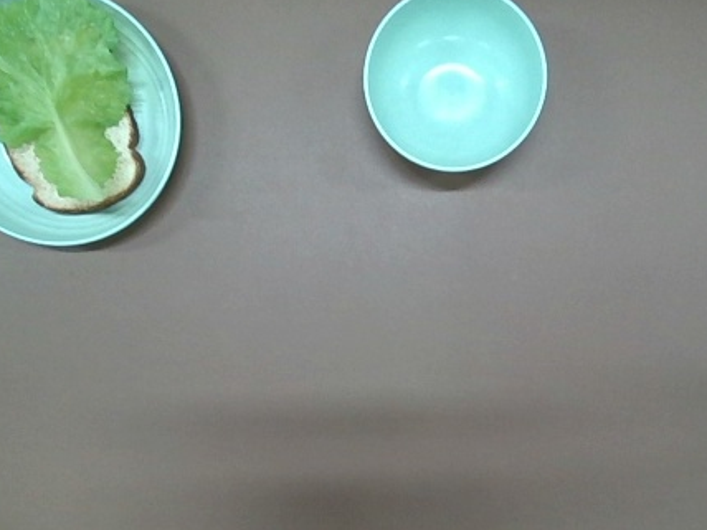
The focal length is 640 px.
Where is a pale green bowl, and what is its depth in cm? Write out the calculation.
Position in the image: (456, 61)
Opposite edges: (364, 76), (545, 76)
Span in the image = 545 - 364 = 181 px
True span ≈ 13.8 cm
Depth = focal length * true span / span in the image = 640 * 13.8 / 181 = 48.8 cm
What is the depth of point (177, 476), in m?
0.563
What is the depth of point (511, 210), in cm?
53.7
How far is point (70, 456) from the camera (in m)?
0.560
